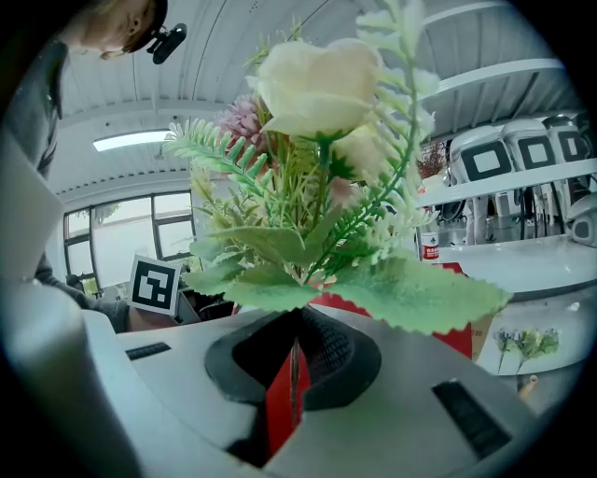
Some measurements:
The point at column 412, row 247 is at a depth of 49.5 cm.
